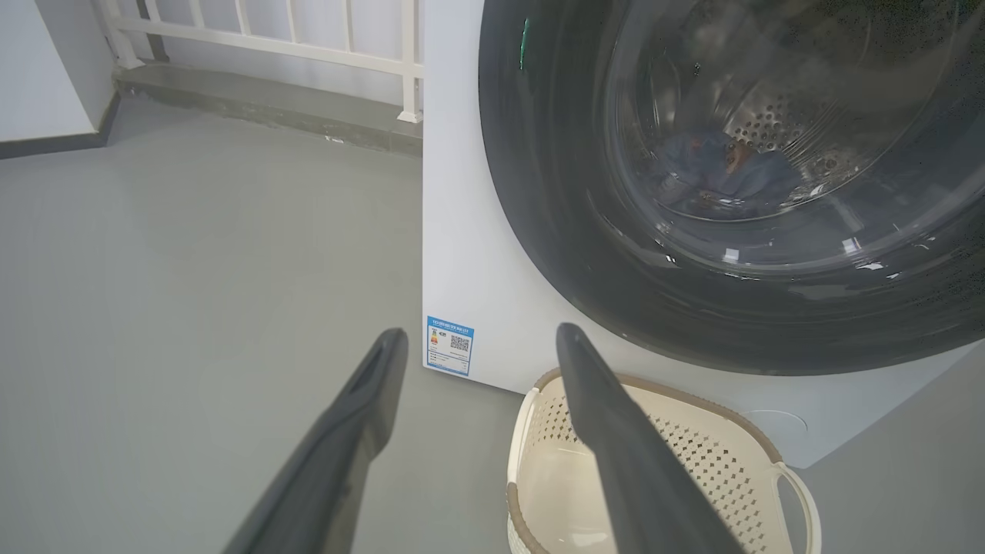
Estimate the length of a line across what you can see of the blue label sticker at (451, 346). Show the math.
Actual span ≈ 6.6 cm
Edge pixels: (425, 342), (471, 349)
Span in the image = √((471 - 425)² + (349 - 342)²) = 47 px
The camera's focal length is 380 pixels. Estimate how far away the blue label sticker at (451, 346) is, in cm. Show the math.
Depth = focal length × actual span / span in the image = 380 × 6.6 / 47 = 53.4 cm
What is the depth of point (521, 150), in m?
0.302
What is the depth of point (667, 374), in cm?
44.1
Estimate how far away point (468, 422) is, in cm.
51.6
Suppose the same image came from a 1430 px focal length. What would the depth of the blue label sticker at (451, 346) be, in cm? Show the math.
Depth = focal length × actual span / span in the image = 1430 × 6.6 / 47 = 200.8 cm
